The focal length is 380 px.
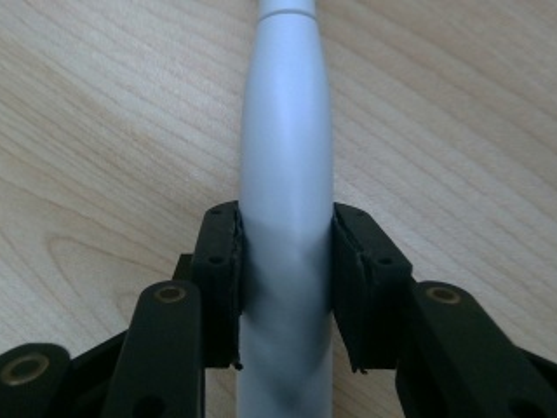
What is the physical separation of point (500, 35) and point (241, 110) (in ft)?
0.279

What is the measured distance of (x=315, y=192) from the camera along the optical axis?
0.090 metres

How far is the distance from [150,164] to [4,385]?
0.078m

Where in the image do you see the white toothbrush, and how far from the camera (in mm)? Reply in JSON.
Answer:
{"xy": [284, 201], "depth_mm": 88}

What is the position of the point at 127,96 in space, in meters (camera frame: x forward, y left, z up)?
(0.117, 0.048, 0.036)

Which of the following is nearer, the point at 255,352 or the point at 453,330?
the point at 453,330

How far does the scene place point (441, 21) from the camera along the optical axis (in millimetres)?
123

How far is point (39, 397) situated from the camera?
0.161ft

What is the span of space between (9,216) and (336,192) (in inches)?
4.13

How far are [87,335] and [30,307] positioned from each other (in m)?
0.021

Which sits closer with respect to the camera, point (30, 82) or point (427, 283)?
point (427, 283)

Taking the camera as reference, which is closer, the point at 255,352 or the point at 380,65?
the point at 255,352

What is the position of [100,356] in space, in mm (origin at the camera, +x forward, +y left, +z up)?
(64, 32, -26)

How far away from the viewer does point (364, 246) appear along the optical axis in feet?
0.265

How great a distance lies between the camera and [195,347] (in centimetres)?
5.7

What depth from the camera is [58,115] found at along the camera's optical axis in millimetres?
116

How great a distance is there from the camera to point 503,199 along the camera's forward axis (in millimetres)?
123

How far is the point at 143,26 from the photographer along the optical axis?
0.118m
